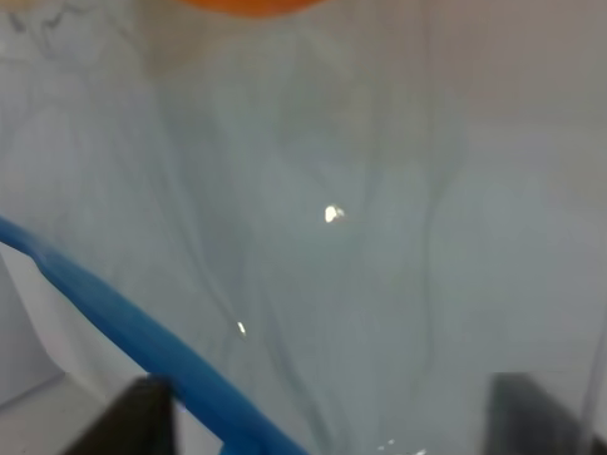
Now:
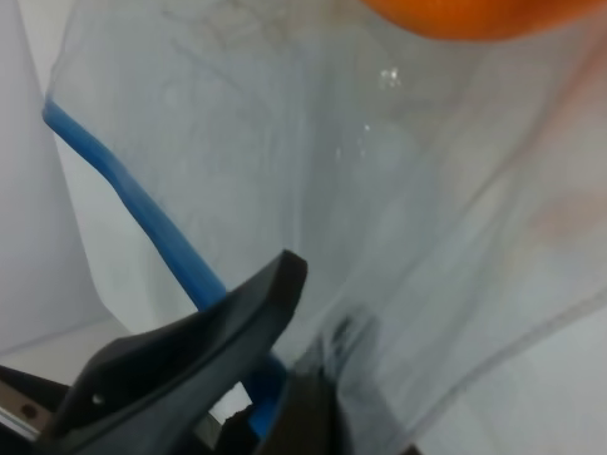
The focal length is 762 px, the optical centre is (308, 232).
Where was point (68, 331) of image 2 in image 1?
[26, 396]
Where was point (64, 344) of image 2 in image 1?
[24, 409]
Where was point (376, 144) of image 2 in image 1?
[247, 161]
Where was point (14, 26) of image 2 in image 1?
out of view
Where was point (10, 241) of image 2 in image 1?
out of view
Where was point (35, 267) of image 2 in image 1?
out of view
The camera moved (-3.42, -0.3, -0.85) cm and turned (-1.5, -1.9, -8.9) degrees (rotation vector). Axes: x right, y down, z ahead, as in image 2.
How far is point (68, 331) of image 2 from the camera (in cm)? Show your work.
In image 1: (26, 396)
Lens distortion: small
Corrected for the turn = (26, 396) rotated by (1.5, 1.9, 8.9) degrees = (36, 331)
Parallax in x = 36 − 68 = -32 px
Pixels from centre = 36 − 308 = -272 px
Depth = (focal length × move right − pixels from centre × move ahead) / parallax = (762 × (-3.42) − (-272) × (-0.85)) / (-32) = (-2606.04 − 231.2) / (-32) = -2837.24 / (-32) = 88.7 cm
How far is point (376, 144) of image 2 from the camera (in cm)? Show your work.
In image 1: (247, 161)
Lens distortion: small
Corrected for the turn = (247, 161) rotated by (1.5, 1.9, 8.9) degrees = (285, 134)
Parallax in x = 285 − 376 = -91 px
Pixels from centre = 285 − 308 = -23 px
Depth = (focal length × move right − pixels from centre × move ahead) / parallax = (762 × (-3.42) − (-23) × (-0.85)) / (-91) = (-2606.04 − 19.55) / (-91) = -2625.59 / (-91) = 28.9 cm
